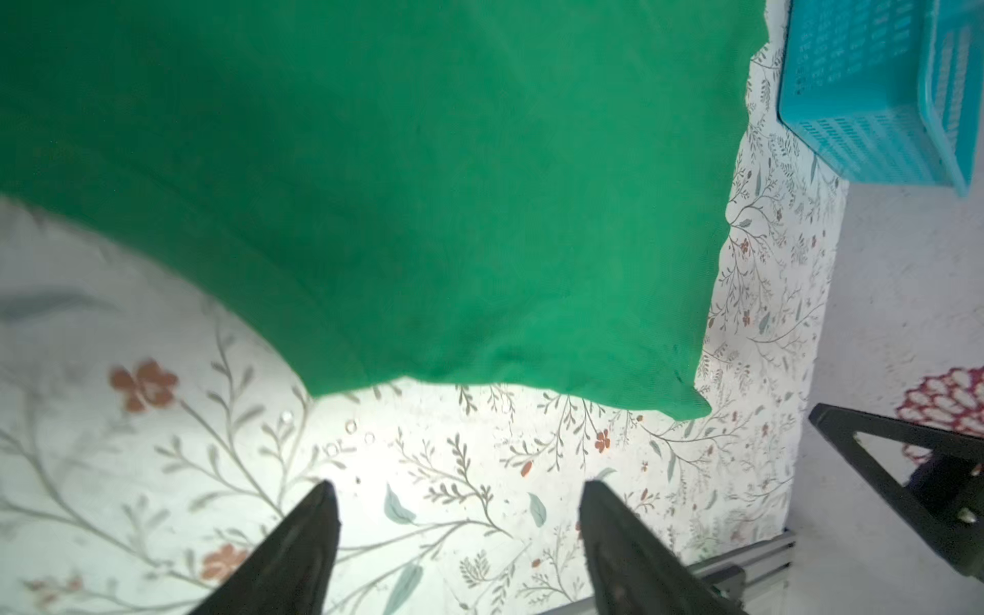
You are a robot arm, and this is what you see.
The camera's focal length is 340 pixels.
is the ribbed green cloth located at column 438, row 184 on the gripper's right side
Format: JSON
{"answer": false}
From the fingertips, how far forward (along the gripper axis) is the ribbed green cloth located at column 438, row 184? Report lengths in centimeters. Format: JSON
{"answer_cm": 11.9}
